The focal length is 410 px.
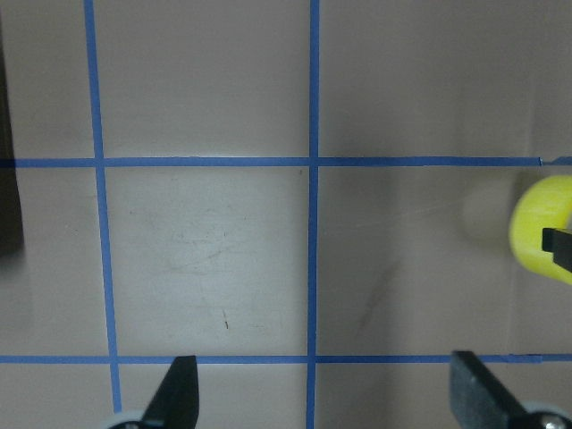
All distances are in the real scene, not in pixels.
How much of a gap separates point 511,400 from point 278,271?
14.99 inches

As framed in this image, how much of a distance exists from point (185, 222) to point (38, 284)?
0.629ft

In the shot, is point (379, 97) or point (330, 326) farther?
point (330, 326)

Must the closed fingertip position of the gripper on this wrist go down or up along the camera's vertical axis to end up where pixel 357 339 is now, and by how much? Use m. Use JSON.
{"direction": "down", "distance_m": 0.093}

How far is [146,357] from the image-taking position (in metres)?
0.503

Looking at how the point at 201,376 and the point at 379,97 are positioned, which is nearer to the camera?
the point at 379,97

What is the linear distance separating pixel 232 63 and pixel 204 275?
241 millimetres

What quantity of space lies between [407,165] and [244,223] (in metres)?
0.196

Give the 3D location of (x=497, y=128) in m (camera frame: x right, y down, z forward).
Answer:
(0.230, -0.095, 0.458)

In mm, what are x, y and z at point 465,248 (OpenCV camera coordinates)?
(204, 41, 480)

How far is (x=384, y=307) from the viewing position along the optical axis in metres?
0.492

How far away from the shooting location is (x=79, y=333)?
0.497m

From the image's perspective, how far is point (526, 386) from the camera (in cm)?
50.9

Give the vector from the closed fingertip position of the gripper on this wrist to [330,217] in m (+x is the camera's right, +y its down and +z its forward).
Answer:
(0.034, -0.054, 0.314)

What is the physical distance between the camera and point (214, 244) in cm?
48.0

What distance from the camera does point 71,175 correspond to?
0.466 m

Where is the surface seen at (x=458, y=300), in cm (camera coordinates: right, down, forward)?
(20.0, 10.3, 49.1)

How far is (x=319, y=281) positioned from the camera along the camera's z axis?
0.487 metres

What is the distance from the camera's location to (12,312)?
492mm

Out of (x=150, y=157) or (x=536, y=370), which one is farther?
(x=536, y=370)

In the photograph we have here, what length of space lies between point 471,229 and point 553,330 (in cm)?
16.6

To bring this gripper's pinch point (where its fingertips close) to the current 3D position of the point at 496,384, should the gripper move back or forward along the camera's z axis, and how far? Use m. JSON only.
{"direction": "back", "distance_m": 0.041}

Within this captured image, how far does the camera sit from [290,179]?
1.533ft

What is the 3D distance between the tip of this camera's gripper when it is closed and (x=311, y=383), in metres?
0.380

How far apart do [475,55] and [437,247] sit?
0.702ft
